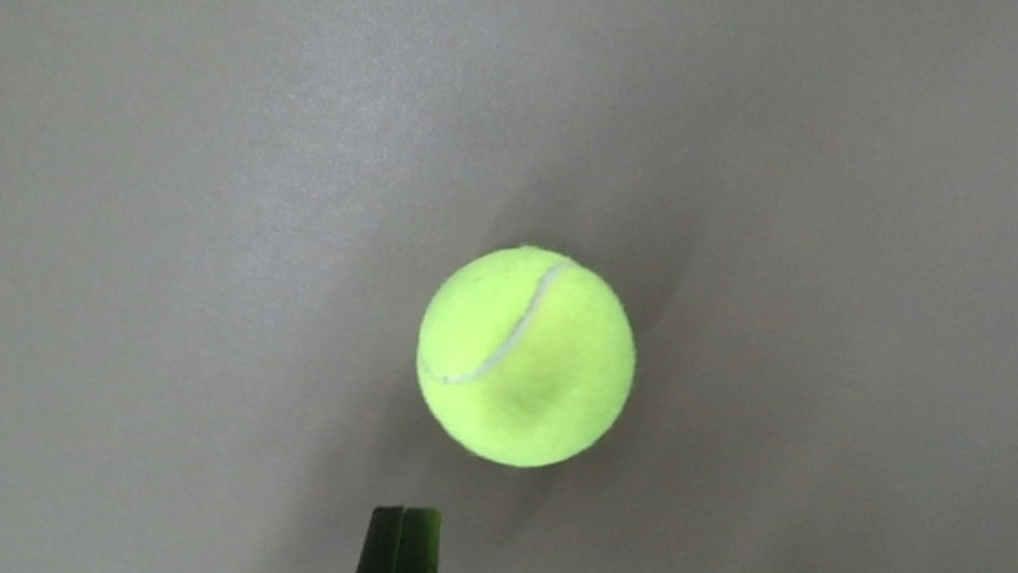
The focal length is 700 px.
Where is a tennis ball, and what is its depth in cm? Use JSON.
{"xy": [527, 352], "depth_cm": 18.8}
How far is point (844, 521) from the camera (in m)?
0.254
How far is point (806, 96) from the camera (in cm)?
24.2
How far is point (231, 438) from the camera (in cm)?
24.8
